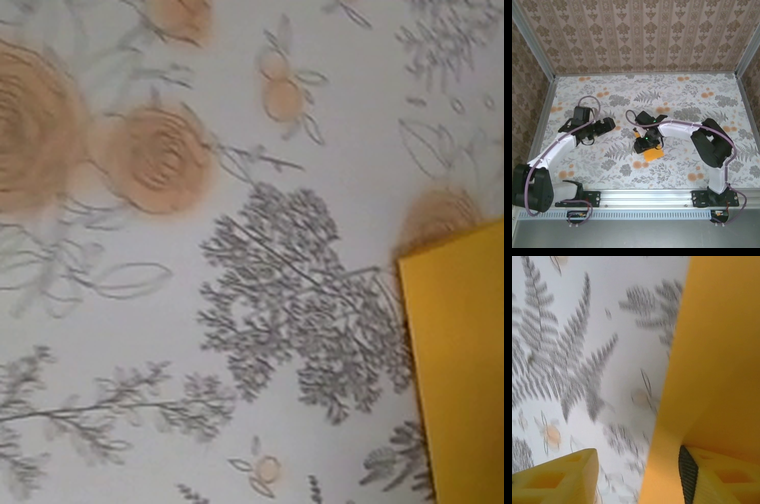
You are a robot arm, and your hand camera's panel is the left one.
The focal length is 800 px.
Given the spot at (243, 360) and the spot at (41, 227), return the one closer to the camera. spot at (41, 227)
For this photo, is the spot at (23, 115) or the spot at (219, 433) closer to the camera? spot at (23, 115)
Give me the difference in range between the spot at (325, 72) and the spot at (66, 349), the first being farther. Answer in centimetres. Digits only. 4.3
Can you tell if the spot at (41, 303) is more than 40 centimeters away from the camera? No
Distance, the spot at (23, 115) to the spot at (325, 72) (centimetres)? Digits only. 9.2
What's the spatial distance between the spot at (66, 349) and the spot at (41, 227) (centimetres)? Digits only. 3.0
